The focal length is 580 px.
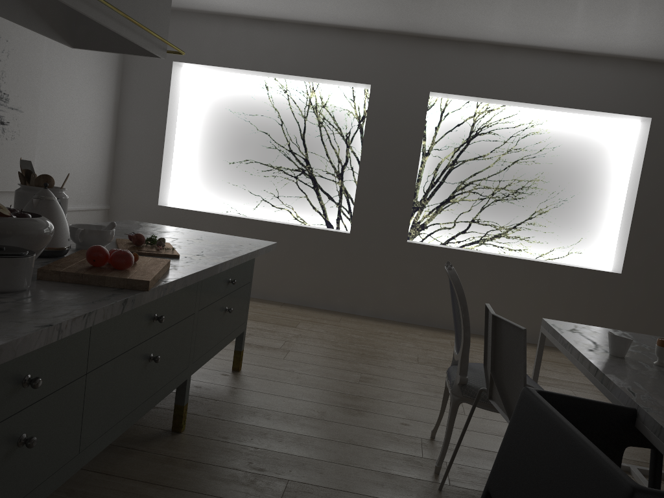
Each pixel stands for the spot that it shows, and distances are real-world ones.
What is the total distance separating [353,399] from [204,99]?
3.53m

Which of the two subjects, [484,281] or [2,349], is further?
[484,281]

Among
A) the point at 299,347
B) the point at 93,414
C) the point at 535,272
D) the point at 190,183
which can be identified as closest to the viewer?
the point at 93,414

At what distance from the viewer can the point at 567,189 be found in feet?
16.6

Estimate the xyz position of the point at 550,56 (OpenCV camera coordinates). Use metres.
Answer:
(1.75, -1.54, 4.60)

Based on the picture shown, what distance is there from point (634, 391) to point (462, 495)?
76 centimetres

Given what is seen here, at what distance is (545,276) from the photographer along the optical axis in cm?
477

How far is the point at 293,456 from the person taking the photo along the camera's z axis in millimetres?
2271

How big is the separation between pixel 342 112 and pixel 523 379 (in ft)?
12.9

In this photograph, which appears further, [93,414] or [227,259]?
[227,259]

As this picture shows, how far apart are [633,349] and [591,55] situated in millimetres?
3049

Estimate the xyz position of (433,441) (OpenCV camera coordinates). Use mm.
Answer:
(457, 869, 2591)

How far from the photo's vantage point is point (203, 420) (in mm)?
2483

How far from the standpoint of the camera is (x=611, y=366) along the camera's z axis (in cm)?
204

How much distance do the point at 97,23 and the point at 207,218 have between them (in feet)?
9.36

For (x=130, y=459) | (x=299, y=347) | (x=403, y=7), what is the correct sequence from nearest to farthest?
(x=130, y=459) < (x=299, y=347) < (x=403, y=7)

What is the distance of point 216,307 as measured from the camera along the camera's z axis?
256cm

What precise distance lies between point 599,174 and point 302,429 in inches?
149

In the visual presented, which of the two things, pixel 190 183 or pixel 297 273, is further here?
pixel 190 183

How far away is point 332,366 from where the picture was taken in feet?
11.4

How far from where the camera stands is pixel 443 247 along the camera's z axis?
485cm

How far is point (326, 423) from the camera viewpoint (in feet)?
8.62

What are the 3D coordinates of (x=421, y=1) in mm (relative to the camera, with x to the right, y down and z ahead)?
(599, -1663, 3865)
